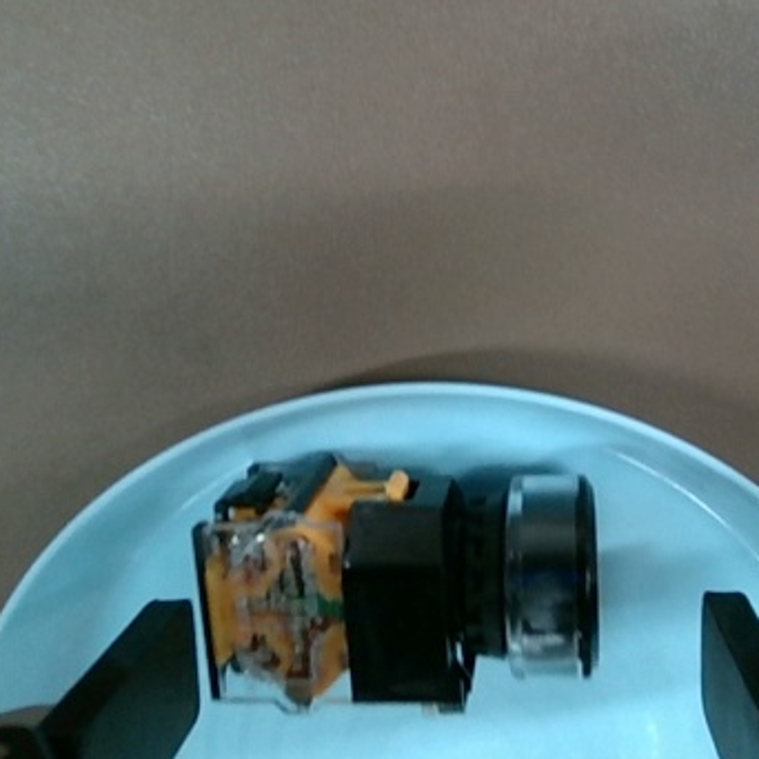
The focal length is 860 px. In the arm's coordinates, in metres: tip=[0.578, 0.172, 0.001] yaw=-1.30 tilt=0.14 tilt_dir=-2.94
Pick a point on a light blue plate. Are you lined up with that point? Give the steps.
Light blue plate: at (618, 740)
Spot straight below the gripper: (454, 614)
Offset right in the image ≈ 0.032 m
Offset up in the image ≈ -0.037 m
Image right, in the arm's axes = (cos(yaw), sin(yaw)) = (cos(-1.30), sin(-1.30)) = (0.267, -0.964)
Image up, in the arm's axes = (-sin(yaw), cos(yaw)) = (0.964, 0.267)
Move = offset right × image right + offset up × image up = 0.032 × (0.267, -0.964) + (-0.037) × (0.964, 0.267) = (-0.027, -0.041) m
Target = tip + move = (0.578, 0.172) + (-0.027, -0.041) = (0.551, 0.131) m
Distance to move = √((-0.027)² + (-0.041)²) = 0.049 m
Lined up (within 0.02 m)? 0.049 ≥ 0.02, so no
